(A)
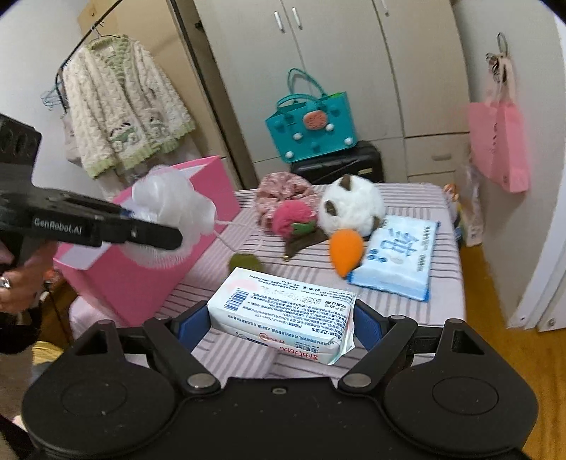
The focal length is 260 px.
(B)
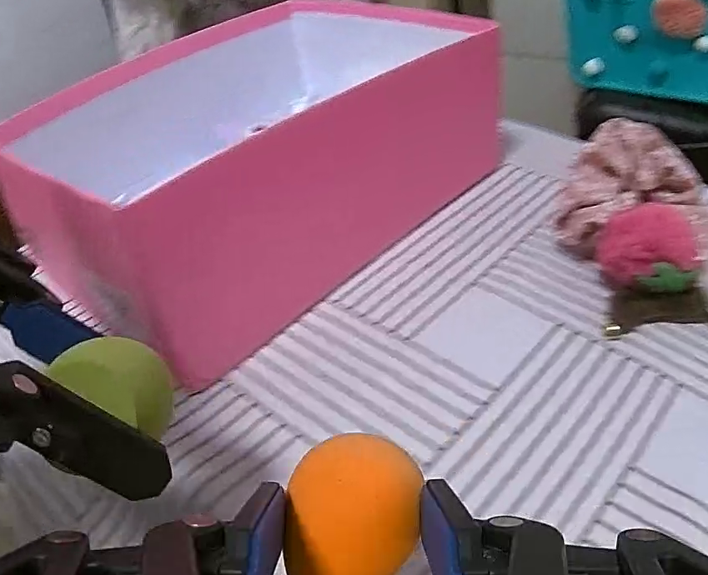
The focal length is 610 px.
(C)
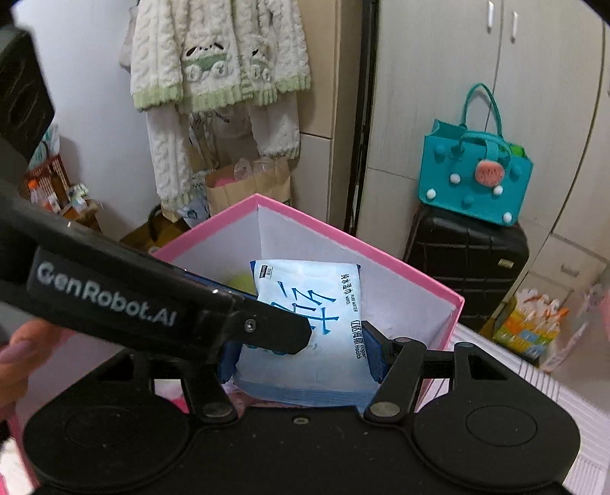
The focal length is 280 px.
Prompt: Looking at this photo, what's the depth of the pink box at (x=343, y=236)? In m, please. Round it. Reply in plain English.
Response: It's 0.22m away.

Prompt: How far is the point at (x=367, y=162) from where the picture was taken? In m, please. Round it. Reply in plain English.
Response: That's 0.88m.

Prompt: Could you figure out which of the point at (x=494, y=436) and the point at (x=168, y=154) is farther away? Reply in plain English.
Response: The more distant is the point at (x=168, y=154).

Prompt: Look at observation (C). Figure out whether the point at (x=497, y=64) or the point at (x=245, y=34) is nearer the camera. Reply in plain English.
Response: The point at (x=497, y=64) sits closer.

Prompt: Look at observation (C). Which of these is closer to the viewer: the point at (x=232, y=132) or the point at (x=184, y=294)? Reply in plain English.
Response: The point at (x=184, y=294), it seems.

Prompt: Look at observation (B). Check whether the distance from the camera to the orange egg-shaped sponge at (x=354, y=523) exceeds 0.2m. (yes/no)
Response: no

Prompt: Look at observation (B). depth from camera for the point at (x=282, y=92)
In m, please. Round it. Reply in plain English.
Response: The point at (x=282, y=92) sits about 0.53m away.

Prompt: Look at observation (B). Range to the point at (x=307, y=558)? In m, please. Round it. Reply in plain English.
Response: 0.13m.

